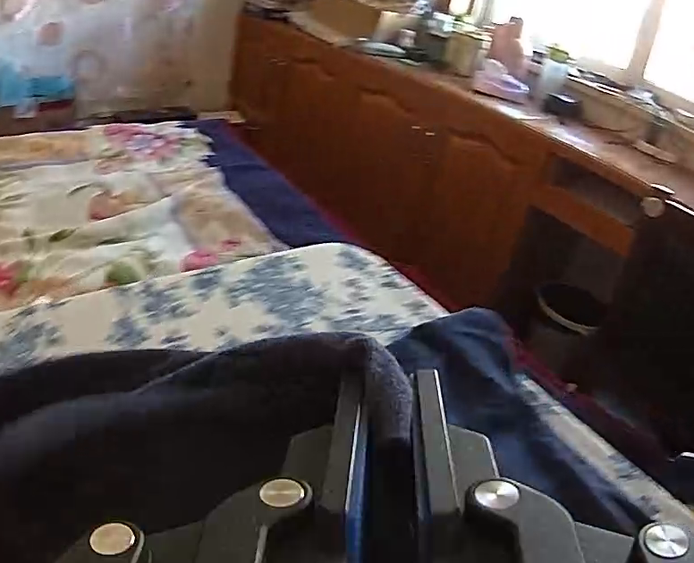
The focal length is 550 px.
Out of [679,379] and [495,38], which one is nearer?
[679,379]

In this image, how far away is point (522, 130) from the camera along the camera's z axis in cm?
127.1

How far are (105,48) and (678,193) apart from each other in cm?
187.5

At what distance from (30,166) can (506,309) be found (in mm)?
1263

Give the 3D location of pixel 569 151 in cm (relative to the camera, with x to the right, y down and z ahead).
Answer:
(51.8, -30.3, 119.5)

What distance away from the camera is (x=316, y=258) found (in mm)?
504

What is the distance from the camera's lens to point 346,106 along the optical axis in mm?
1708

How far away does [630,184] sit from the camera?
109.8cm

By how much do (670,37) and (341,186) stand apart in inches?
45.75

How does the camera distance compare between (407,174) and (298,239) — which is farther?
(407,174)

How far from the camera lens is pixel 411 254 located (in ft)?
5.425

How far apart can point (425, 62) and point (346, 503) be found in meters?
1.782

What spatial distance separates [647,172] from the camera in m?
1.157

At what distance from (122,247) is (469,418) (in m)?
0.734

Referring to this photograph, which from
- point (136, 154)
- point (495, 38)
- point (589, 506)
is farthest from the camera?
point (495, 38)

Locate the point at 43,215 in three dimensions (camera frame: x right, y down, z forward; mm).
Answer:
(-585, -117, 942)

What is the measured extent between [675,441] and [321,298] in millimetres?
728

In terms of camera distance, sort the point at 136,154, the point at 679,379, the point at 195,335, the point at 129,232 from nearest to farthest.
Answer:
the point at 195,335
the point at 679,379
the point at 129,232
the point at 136,154

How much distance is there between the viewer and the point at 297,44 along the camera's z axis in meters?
1.809

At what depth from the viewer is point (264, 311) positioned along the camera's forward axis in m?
0.426

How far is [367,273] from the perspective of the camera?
19.67 inches

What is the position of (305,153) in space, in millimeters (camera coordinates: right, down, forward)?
(-150, -451, 1917)

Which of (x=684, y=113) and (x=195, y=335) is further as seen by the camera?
(x=684, y=113)
